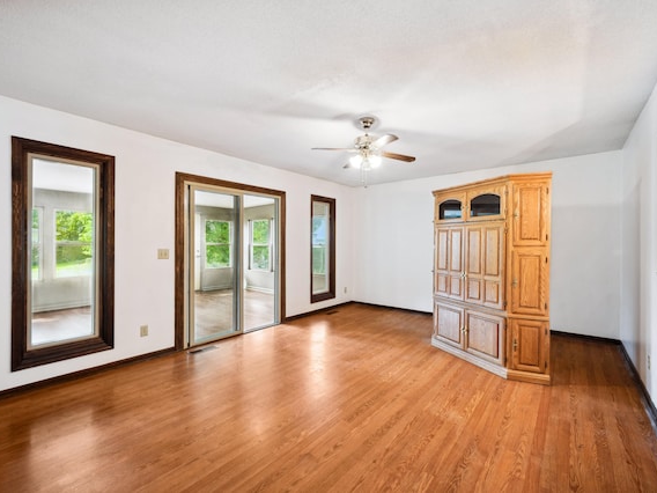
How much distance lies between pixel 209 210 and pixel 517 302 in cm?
434

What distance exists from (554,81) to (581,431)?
2.70 metres

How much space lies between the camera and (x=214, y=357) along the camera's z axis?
387 centimetres

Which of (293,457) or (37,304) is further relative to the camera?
(37,304)

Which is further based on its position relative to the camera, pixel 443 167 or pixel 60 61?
pixel 443 167

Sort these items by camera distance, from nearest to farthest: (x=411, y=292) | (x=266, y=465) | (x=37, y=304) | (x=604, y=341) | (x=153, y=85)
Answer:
1. (x=266, y=465)
2. (x=153, y=85)
3. (x=37, y=304)
4. (x=604, y=341)
5. (x=411, y=292)

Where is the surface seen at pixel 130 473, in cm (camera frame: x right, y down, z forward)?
(-121, 138, 192)

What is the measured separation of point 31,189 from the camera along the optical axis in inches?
121

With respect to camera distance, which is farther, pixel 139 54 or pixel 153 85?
pixel 153 85

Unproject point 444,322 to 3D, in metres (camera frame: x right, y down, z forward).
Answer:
(1.57, 1.02, 4.11)

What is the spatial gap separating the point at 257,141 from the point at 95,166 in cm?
178

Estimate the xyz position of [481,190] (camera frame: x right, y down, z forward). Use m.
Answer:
(1.80, -0.66, 3.58)

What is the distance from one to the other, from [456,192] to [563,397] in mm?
2425

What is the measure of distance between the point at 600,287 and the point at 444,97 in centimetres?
382

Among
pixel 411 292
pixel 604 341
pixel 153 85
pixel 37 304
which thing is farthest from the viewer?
pixel 411 292

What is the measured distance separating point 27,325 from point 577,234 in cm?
677

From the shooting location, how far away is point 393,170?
5.40 m

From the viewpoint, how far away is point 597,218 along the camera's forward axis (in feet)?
14.2

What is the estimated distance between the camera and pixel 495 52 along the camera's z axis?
2.01 m

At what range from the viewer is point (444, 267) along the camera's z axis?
4.11 m

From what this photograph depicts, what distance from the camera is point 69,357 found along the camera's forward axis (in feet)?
10.6

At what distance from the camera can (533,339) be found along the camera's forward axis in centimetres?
316

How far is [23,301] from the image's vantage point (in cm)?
296
